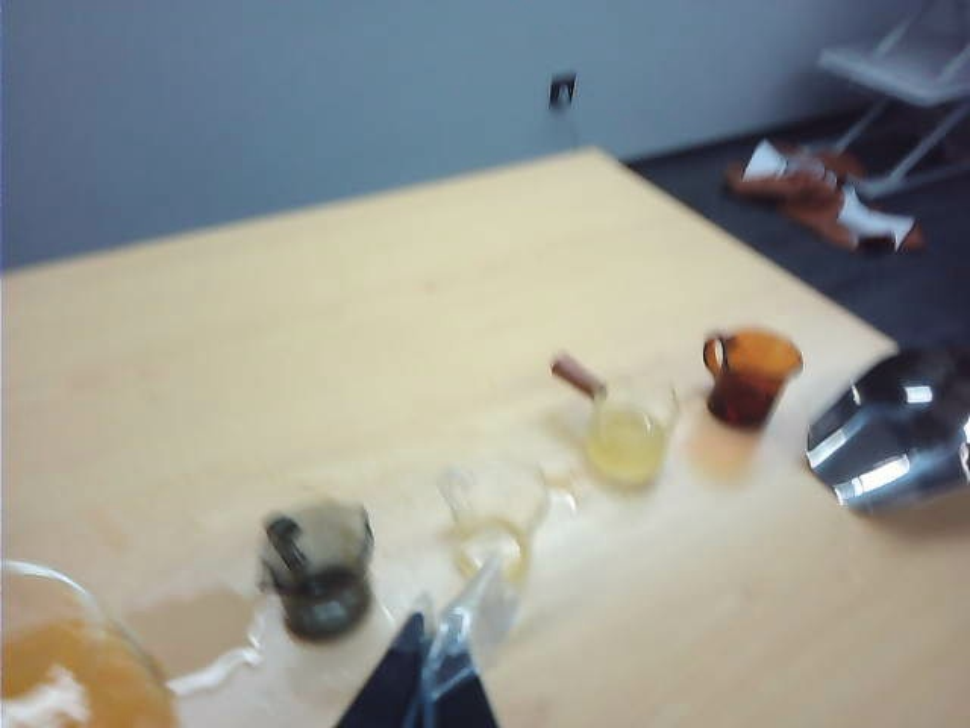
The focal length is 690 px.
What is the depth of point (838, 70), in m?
2.704
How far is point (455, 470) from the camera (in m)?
0.492
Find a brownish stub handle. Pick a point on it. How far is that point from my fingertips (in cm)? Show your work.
Where the fingertips would meet: pixel (430, 641), depth ~ 9.5 cm
Brownish stub handle: pixel (567, 367), depth ~ 51.9 cm
Forward = object depth - fingertip depth = 51.9 - 9.5 = 42.4 cm
Right of the fingertips ~ 6.2 cm
Down from the fingertips ~ -3.7 cm
Distance = sqrt(forward**2 + right**2 + down**2) = sqrt(42.4**2 + 6.2**2 + (-3.7)**2) = 43.0 cm
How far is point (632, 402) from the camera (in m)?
0.557
